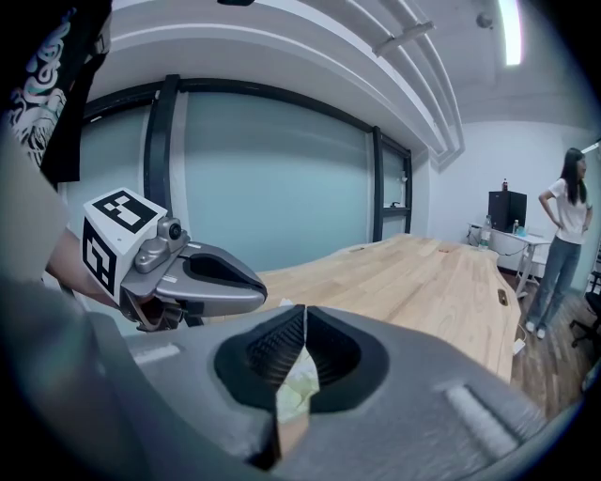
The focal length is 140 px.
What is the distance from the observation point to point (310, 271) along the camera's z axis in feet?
1.817

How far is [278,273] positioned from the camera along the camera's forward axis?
0.540m

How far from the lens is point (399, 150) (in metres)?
1.447

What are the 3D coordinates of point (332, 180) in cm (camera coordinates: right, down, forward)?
(24.4, -45.0, 109.5)

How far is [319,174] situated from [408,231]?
1750mm

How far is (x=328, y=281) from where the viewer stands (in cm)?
46.6

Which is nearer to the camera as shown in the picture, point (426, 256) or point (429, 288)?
point (429, 288)

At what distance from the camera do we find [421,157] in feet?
4.884

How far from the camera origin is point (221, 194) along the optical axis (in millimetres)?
734

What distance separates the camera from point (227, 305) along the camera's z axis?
0.115 m

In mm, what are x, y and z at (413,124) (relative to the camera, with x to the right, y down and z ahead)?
(1240, -1254, 1101)

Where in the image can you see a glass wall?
(271, 179)

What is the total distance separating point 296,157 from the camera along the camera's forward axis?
907 millimetres

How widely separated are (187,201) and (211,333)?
0.873 meters

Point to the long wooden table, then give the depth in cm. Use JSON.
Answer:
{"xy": [423, 282], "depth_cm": 38.6}

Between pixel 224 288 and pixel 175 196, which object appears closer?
pixel 224 288

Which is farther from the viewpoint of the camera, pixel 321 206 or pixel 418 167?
pixel 418 167

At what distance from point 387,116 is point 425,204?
4.288 ft
